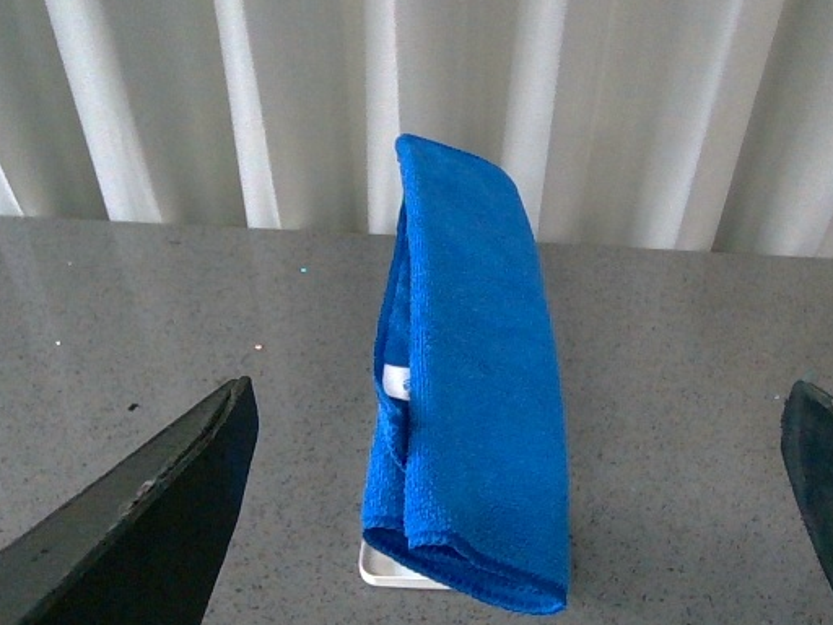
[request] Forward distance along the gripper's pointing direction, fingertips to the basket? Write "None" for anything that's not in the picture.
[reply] None
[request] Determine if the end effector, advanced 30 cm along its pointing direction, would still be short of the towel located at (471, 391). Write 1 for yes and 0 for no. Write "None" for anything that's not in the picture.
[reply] 0
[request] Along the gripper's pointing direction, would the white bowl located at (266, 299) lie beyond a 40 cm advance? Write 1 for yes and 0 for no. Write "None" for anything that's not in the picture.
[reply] None
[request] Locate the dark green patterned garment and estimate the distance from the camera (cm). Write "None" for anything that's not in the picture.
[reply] None
